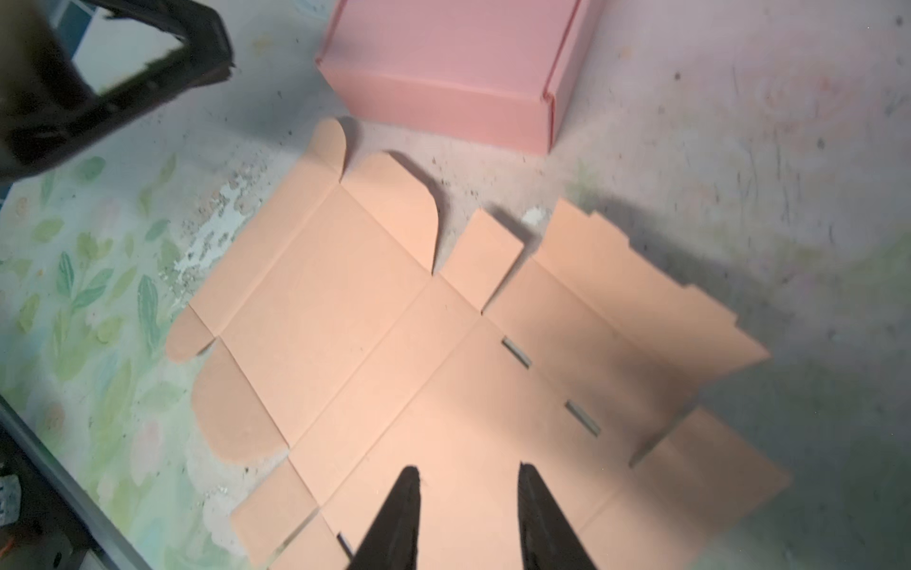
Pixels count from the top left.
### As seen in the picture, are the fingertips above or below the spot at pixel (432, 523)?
Above.

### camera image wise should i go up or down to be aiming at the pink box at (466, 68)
up

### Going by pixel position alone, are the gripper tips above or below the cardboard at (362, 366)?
Below.

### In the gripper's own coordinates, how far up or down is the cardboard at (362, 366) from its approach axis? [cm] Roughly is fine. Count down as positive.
4

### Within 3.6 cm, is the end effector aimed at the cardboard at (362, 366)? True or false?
False.

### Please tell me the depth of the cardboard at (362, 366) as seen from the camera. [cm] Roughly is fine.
20

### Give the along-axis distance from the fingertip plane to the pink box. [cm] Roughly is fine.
15

